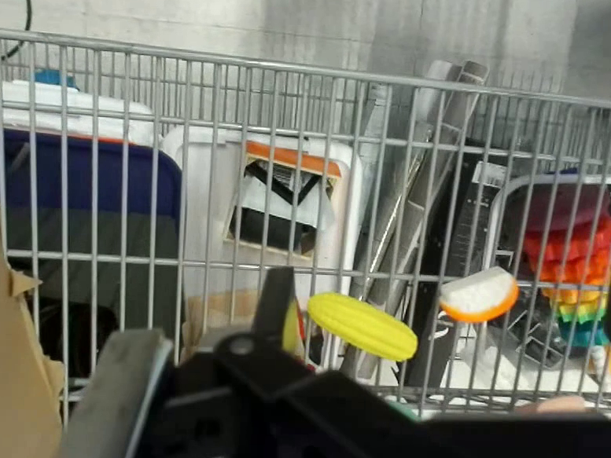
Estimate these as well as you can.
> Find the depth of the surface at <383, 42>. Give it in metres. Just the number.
1.073
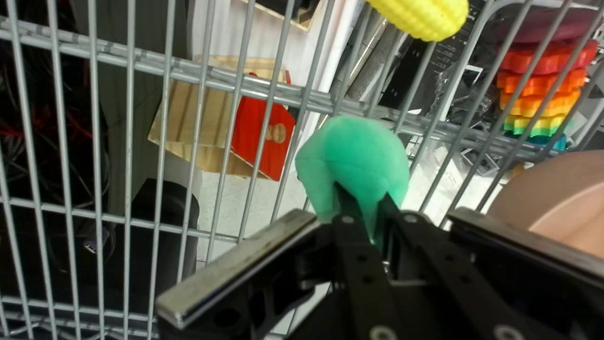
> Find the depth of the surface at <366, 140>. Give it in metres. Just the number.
0.165
